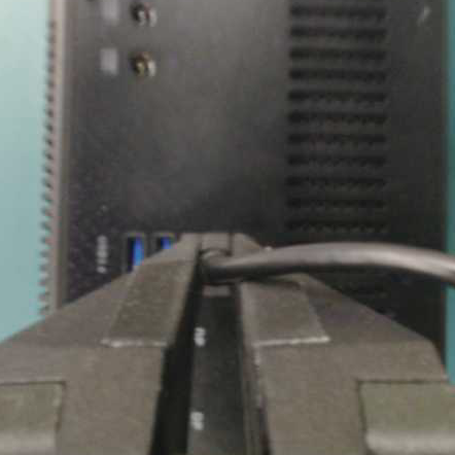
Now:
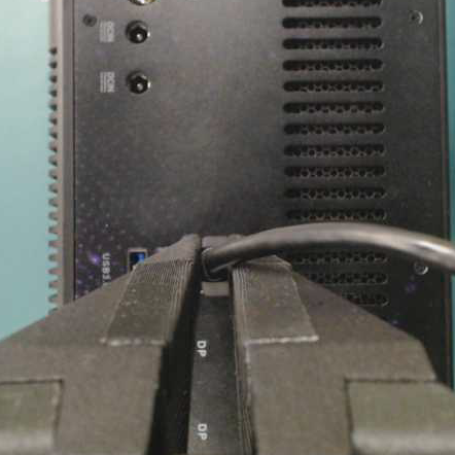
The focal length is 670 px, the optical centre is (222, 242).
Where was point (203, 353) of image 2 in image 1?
[199, 343]
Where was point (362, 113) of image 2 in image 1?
[365, 105]
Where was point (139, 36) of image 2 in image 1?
[142, 14]
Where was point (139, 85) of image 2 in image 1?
[141, 65]
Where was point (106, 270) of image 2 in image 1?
[101, 254]
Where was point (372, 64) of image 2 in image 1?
[376, 55]
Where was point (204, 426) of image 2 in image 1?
[199, 416]
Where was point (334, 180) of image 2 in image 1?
[335, 170]
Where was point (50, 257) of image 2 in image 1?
[41, 239]
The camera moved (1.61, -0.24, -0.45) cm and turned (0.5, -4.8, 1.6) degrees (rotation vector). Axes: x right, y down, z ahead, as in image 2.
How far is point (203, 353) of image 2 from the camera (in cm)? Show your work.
Match in image 1: (199, 343)
Lens distortion: small
Without the rotation = (199, 343) rotated by (-0.5, 4.8, -1.6) degrees = (258, 349)
Disparity in x = 258 - 203 = 55 px
Pixels from centre = 258 - 222 = 36 px
Depth = (focal length × move right - pixels from centre × move ahead) / disparity = (670 × 1.61 - 36 × (-0.45)) / 55 = (1078.7 - (-16.2)) / 55 = 1094.9 / 55 = 19.9 cm
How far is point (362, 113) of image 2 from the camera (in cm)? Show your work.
Match in image 1: (365, 105)
Lens distortion: small
Without the rotation = (365, 105) rotated by (-0.5, 4.8, -1.6) degrees = (421, 103)
Disparity in x = 421 - 362 = 59 px
Pixels from centre = 421 - 222 = 199 px
Depth = (focal length × move right - pixels from centre × move ahead) / disparity = (670 × 1.61 - 199 × (-0.45)) / 59 = (1078.7 - (-89.55)) / 59 = 1168.25 / 59 = 19.8 cm
